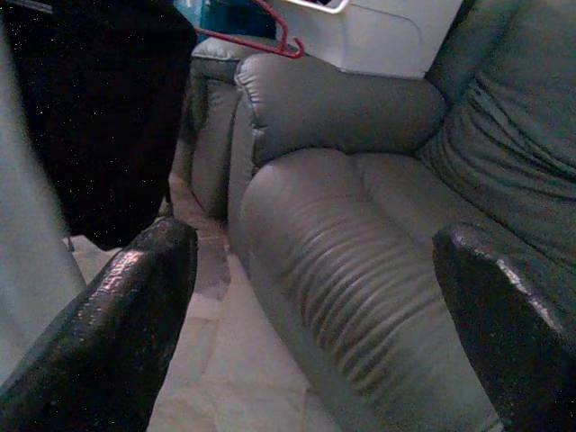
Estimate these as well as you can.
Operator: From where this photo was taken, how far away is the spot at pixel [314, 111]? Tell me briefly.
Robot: From the viewpoint of this photo, the spot at pixel [314, 111] is 72.4 cm away.
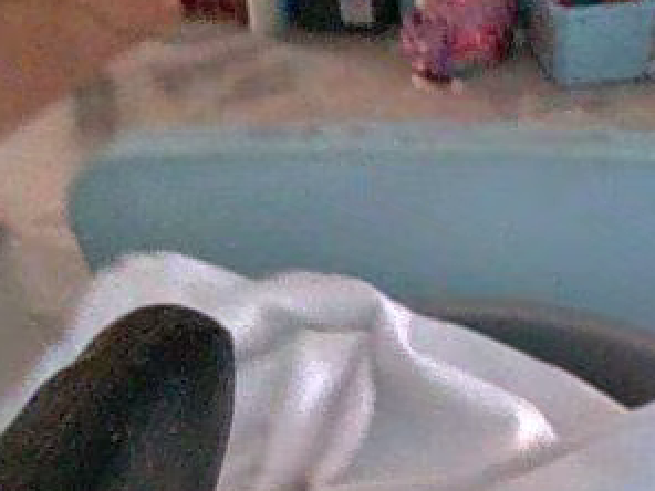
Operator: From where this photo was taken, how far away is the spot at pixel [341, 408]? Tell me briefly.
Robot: From the viewpoint of this photo, the spot at pixel [341, 408] is 27.7 cm away.
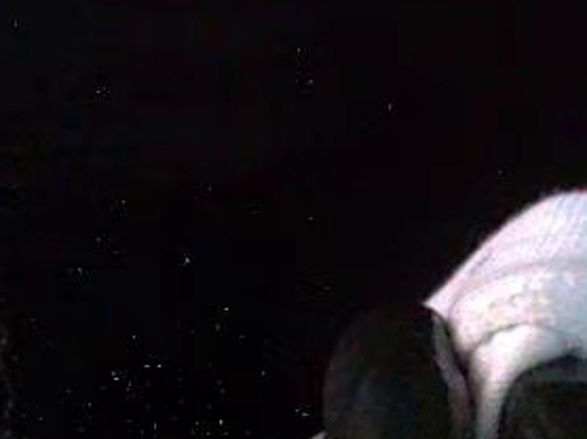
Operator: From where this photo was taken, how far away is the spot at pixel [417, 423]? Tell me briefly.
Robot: From the viewpoint of this photo, the spot at pixel [417, 423] is 6.6 cm away.
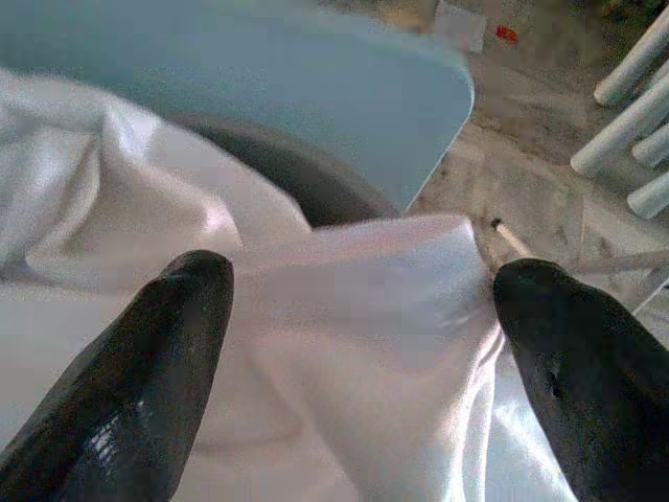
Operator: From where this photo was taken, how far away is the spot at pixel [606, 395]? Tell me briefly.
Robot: From the viewpoint of this photo, the spot at pixel [606, 395] is 6.4 cm away.
